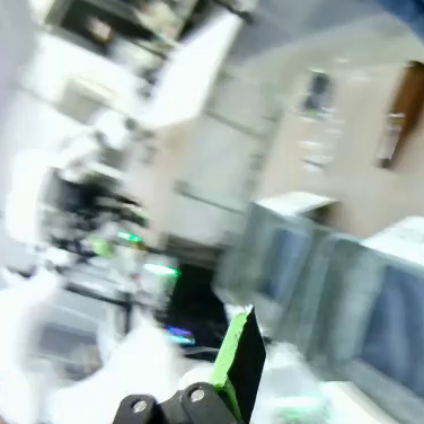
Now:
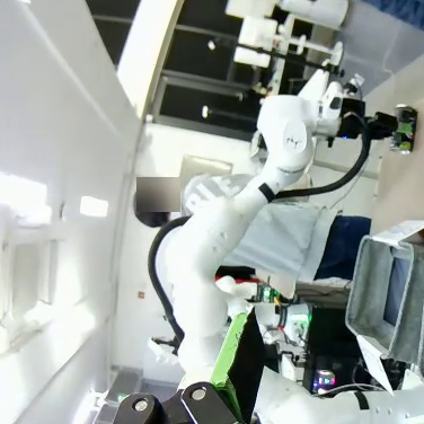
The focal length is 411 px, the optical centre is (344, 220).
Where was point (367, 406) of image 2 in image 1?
hidden
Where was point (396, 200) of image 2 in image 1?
[291, 168]
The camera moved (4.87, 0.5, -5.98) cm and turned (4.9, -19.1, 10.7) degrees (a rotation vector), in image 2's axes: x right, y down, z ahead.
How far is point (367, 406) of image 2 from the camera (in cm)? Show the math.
In image 1: hidden, so can't triangulate
Depth ≈ 78.7 cm
